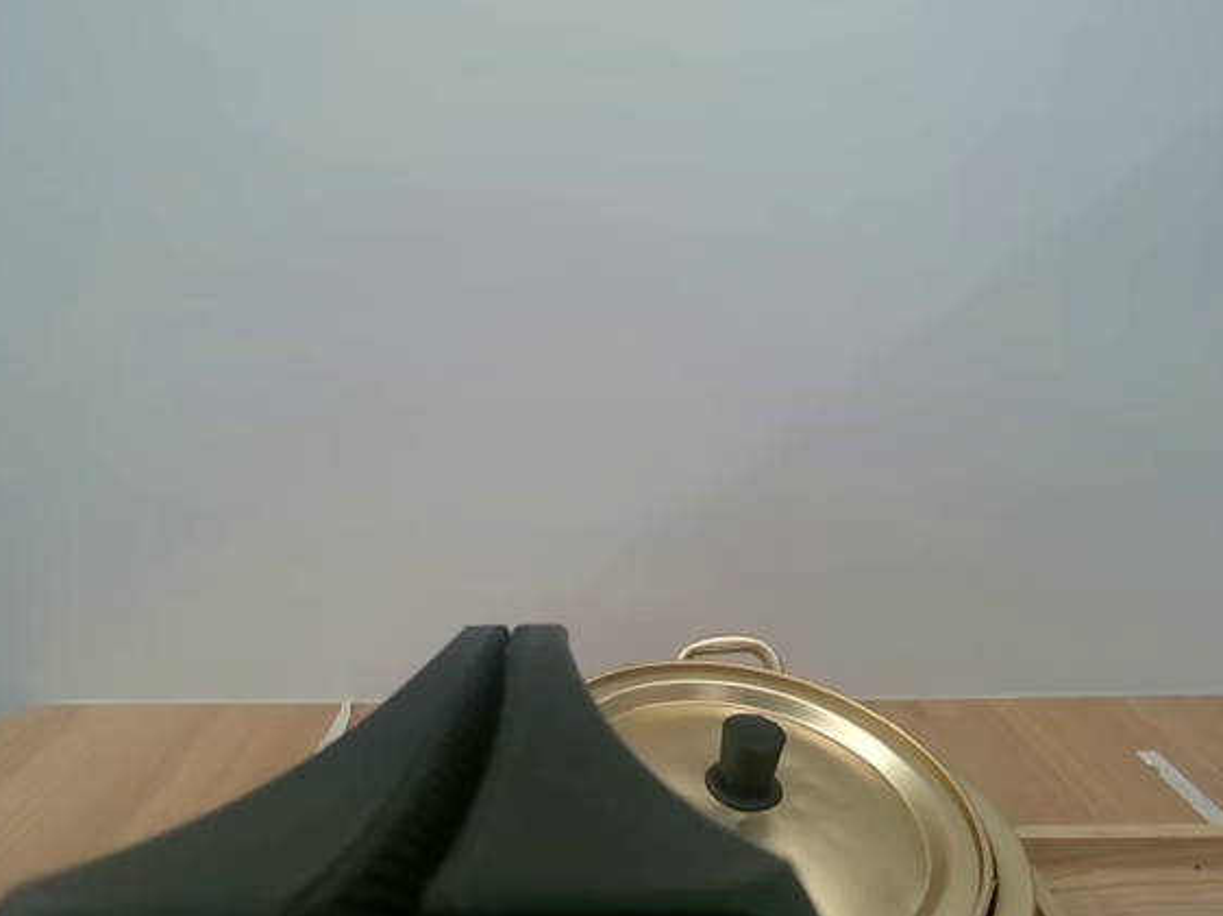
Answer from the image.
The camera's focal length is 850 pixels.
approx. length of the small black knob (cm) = 3.2
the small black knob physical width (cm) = 2.1
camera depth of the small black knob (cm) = 29.2
